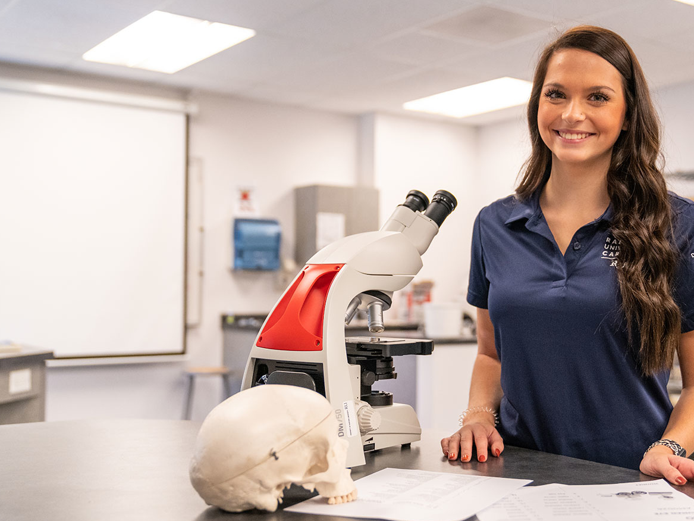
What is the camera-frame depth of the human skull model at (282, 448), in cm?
93.3
